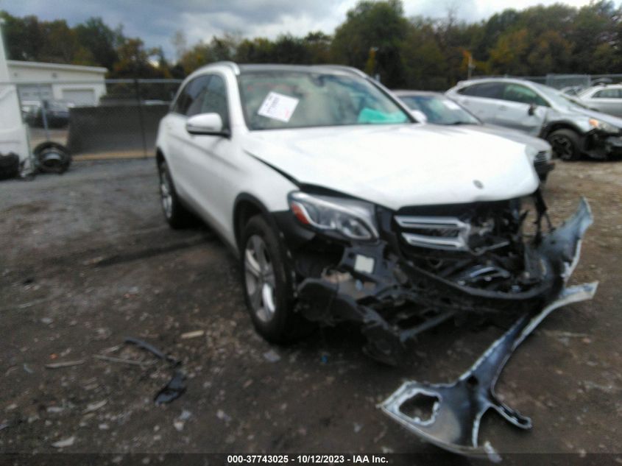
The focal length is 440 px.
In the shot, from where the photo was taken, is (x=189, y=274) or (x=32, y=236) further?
(x=32, y=236)

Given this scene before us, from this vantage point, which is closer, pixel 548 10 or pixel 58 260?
pixel 58 260

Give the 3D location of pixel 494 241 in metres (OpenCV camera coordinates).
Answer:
(1.12, 0.05, 2.72)

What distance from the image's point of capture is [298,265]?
247 centimetres

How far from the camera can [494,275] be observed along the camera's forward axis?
8.25ft

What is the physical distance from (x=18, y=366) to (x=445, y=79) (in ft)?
248

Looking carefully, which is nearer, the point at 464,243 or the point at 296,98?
the point at 464,243

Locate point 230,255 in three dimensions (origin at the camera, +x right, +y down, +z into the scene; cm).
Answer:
(-83, 23, 454)

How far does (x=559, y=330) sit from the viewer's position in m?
3.02

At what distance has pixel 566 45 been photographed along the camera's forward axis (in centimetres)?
6425

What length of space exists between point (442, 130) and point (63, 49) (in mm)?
82391

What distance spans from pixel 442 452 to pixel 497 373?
1.73 feet

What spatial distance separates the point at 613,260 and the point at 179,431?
4.03 metres

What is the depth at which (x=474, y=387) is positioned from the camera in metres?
2.20

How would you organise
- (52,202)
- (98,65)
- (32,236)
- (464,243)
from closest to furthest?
1. (464,243)
2. (32,236)
3. (52,202)
4. (98,65)

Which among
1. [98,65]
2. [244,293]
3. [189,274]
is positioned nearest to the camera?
[244,293]

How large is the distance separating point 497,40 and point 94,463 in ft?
299

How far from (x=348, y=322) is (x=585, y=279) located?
261 centimetres

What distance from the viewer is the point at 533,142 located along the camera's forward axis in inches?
240

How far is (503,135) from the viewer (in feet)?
19.2

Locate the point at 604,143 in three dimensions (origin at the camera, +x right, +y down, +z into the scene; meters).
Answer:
(5.61, -1.72, 8.49)

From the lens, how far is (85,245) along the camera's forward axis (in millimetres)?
5012

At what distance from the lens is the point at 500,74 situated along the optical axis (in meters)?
62.9
